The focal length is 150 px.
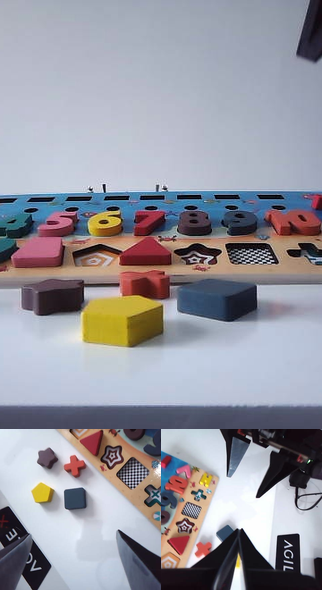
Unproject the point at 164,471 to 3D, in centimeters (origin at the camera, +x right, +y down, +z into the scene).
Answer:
(-23.9, -11.6, 48.7)

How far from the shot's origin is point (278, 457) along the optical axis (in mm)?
220

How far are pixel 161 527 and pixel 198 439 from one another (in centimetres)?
47.6

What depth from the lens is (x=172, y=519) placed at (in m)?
0.42

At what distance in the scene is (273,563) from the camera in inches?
19.11

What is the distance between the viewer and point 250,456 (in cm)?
68.6

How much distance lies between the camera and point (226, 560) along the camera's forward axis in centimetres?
7.5

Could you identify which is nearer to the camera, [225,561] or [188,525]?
[225,561]

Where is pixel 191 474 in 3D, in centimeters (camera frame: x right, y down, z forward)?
(-17.2, -12.1, 53.4)

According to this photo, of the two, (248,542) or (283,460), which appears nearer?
(248,542)

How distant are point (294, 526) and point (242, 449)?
410mm

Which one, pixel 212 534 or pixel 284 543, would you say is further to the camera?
pixel 284 543

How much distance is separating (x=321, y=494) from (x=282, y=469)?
0.55 m

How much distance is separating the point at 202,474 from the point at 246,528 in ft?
0.84

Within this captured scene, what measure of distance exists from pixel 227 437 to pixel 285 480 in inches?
21.02

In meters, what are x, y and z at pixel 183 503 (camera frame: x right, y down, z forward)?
(-0.174, -0.018, 0.462)

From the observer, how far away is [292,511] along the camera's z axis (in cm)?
61.5

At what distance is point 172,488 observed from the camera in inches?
18.13

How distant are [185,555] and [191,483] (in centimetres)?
23.9

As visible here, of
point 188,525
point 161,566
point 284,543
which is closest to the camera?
point 161,566

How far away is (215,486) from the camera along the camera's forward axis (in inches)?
21.77

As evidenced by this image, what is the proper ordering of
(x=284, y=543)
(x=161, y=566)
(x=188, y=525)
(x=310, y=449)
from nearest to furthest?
(x=310, y=449), (x=161, y=566), (x=188, y=525), (x=284, y=543)

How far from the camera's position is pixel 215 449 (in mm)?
682
